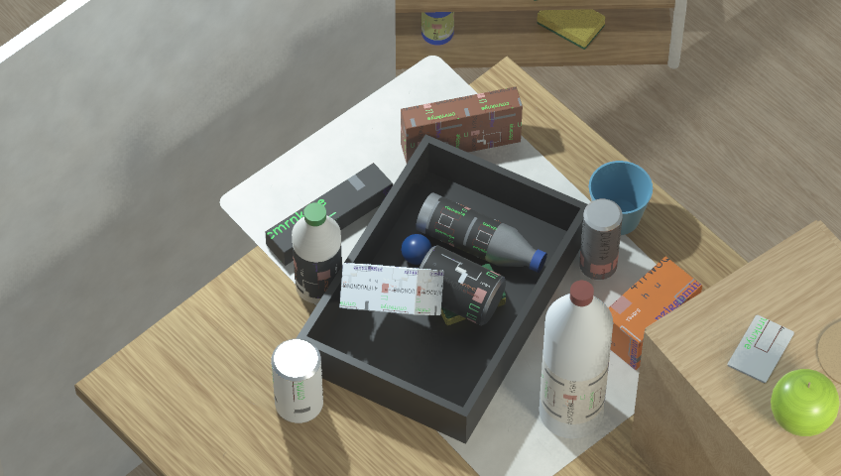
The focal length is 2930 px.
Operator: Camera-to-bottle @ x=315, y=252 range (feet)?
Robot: 13.0
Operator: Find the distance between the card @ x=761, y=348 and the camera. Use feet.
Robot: 12.1
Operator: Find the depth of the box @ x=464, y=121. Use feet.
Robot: 13.6
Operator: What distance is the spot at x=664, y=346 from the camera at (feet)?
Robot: 12.1
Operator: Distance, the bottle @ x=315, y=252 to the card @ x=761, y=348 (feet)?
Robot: 2.1
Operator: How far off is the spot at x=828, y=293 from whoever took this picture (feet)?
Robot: 12.3
